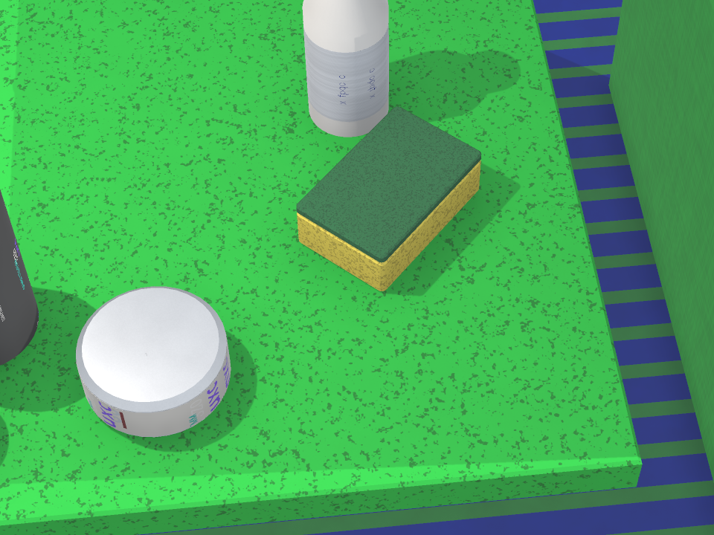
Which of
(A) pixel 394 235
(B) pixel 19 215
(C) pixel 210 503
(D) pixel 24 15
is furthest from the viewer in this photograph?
(D) pixel 24 15

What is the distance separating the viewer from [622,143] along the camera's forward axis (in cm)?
192.5

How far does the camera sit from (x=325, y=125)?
39.52 inches

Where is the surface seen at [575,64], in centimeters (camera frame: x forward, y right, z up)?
(200.6, 28.2, 26.3)

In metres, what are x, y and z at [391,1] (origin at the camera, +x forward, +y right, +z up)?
(1.080, 0.024, 0.185)

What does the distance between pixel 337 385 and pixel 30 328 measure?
0.595ft

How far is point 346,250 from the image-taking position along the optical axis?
923 millimetres

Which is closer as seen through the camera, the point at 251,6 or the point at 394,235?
the point at 394,235

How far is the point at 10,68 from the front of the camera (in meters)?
1.05

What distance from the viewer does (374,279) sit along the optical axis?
0.93 meters

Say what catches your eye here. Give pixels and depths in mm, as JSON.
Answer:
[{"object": "sponge", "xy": [388, 198], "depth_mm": 929}]

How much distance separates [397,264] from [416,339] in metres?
0.05

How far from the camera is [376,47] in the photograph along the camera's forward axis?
951mm

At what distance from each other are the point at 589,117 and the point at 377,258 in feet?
3.60

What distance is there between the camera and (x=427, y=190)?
0.93m

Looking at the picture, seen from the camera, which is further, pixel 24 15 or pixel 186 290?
pixel 24 15

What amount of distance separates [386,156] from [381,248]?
0.07m

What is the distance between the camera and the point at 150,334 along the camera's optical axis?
87.5 cm
